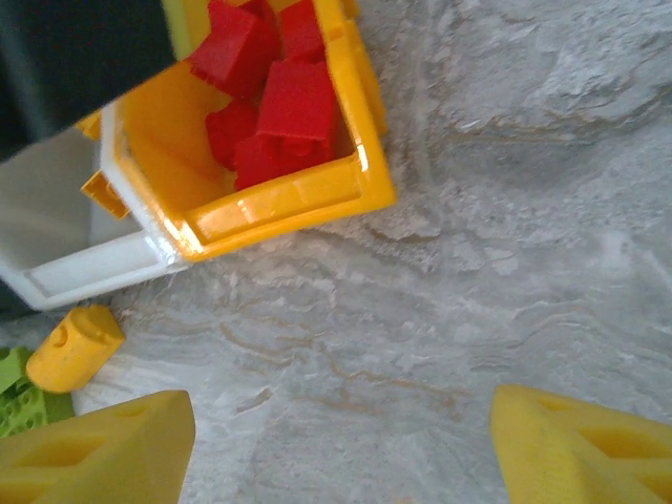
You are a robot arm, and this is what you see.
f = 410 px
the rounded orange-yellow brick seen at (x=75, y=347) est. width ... 38 millimetres
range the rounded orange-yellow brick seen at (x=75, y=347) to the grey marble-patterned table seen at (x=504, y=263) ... 251 millimetres
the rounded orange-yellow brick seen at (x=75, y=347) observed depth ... 247 millimetres
